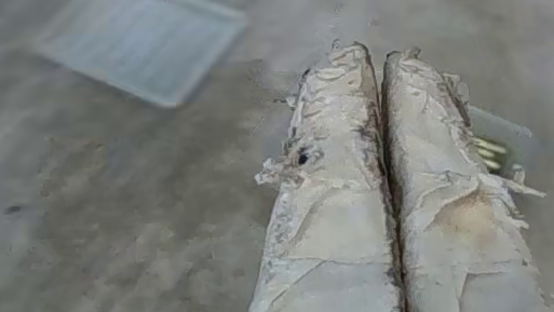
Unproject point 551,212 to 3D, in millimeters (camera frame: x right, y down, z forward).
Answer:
(315, 65, 783)

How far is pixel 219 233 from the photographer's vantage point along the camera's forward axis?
0.833 m

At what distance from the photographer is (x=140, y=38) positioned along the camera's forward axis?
1033 mm

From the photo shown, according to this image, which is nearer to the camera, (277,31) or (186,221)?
(186,221)

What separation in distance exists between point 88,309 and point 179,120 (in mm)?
270

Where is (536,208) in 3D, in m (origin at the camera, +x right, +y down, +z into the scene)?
(0.298, 0.061, 0.785)

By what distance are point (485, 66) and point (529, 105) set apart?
82 mm

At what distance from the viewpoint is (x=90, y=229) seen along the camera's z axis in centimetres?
86.5

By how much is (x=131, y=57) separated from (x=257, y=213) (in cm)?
33.4

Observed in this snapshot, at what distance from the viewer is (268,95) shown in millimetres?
937

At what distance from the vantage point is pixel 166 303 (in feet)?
2.611

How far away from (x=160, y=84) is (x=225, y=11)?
15.7 cm

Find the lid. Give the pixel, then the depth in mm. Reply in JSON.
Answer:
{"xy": [143, 36], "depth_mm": 1036}

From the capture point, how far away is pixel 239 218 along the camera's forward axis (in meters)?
0.839

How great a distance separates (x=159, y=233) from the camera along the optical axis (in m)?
0.846

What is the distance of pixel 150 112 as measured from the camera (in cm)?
95.1
